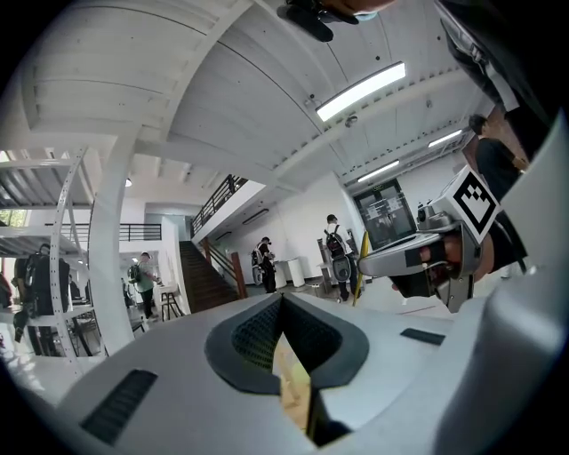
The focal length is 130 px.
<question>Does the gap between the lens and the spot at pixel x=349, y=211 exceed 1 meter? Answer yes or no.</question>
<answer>Yes.</answer>
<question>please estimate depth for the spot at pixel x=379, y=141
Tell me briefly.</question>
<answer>Depth: 2.32 meters.</answer>
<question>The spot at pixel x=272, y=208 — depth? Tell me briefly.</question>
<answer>Around 4.19 meters.</answer>
